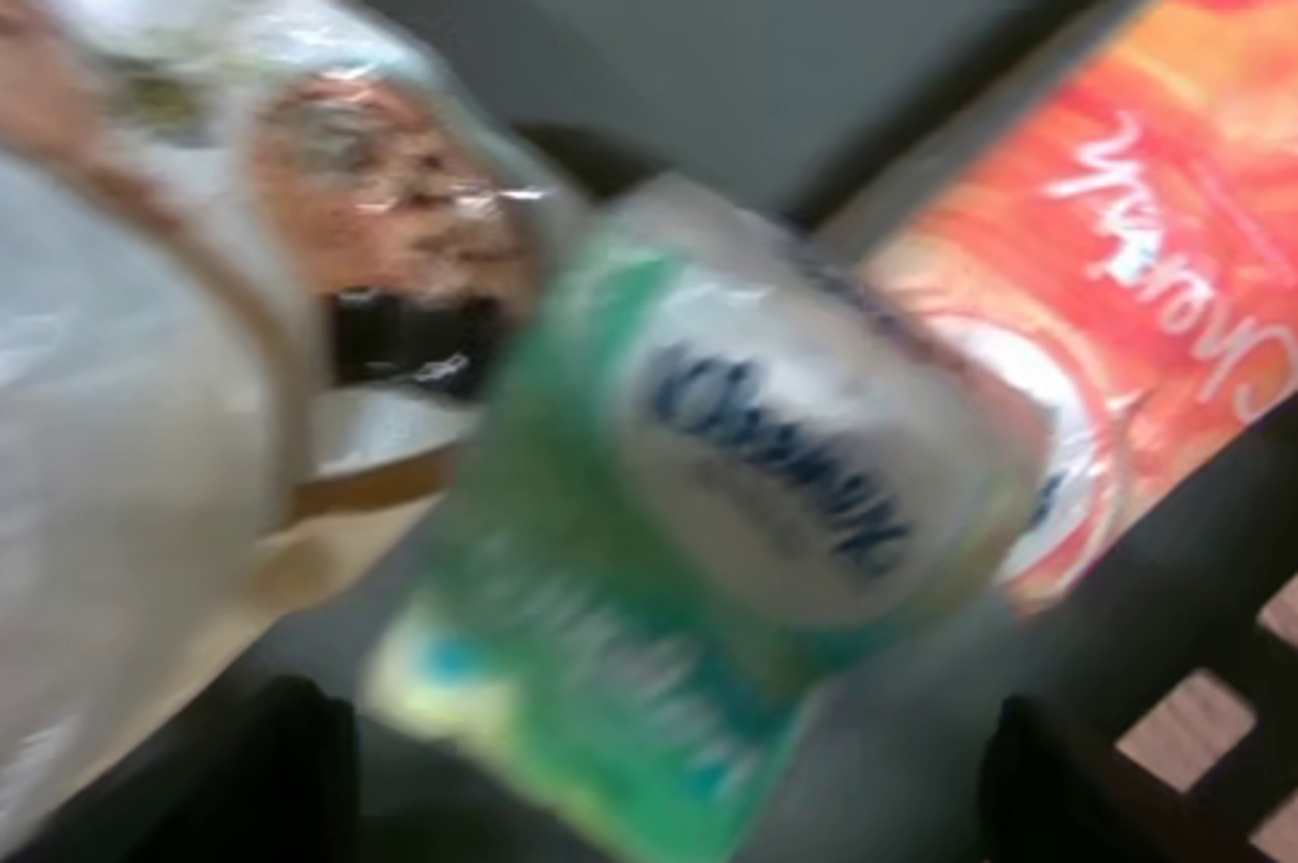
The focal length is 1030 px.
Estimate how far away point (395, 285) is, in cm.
12.2
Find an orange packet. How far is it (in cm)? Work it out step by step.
Position in the image: (1167, 250)
Opposite edges: (1019, 125), (1261, 415)
Apparent span = √((1261 - 1019)² + (415 - 125)²) = 378 px
True span ≈ 4.7 cm
Depth = focal length · true span / apparent span = 1030 · 4.7 / 378 = 12.8 cm
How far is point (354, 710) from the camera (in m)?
0.15
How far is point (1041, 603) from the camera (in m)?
0.13
